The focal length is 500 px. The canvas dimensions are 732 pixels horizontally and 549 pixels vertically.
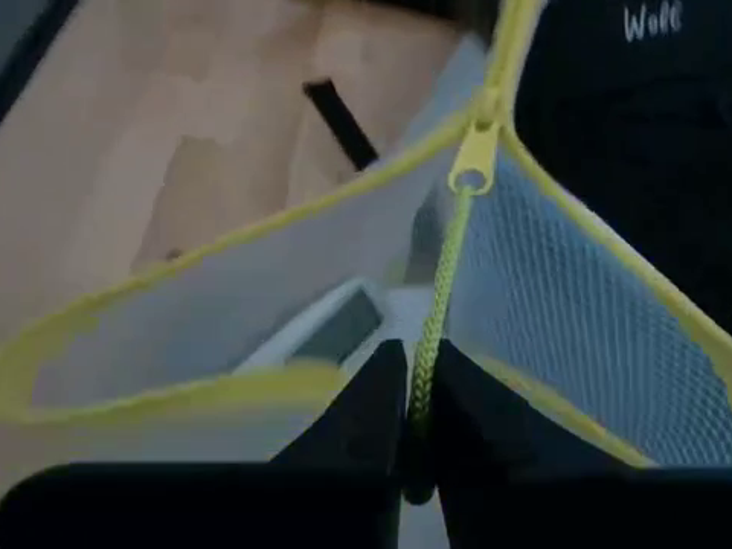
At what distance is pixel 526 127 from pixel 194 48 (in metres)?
0.283

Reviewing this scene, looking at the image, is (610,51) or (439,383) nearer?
(439,383)

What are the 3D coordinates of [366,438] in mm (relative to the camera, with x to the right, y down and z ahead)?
(0, 21, 63)

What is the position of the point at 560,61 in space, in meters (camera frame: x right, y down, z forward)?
(0.141, -0.154, 0.356)

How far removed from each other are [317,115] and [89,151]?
0.174 metres

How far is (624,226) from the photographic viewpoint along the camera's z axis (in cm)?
33.6

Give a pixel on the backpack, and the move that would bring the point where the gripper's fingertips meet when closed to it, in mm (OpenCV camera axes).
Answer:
(667,138), offset (201, -114, 235)

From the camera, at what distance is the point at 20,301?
28.9 centimetres

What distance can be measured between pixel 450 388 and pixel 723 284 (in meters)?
0.331

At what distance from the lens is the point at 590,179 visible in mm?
341

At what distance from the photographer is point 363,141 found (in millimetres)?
406

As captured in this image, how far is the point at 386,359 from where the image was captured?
9.3cm

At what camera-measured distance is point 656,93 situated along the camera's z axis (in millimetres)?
347

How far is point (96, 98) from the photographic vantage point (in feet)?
1.220

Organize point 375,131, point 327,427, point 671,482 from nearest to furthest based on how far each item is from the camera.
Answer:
point 671,482, point 327,427, point 375,131

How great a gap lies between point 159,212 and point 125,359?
110mm

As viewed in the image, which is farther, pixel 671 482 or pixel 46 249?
pixel 46 249

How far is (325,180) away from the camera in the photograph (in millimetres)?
380
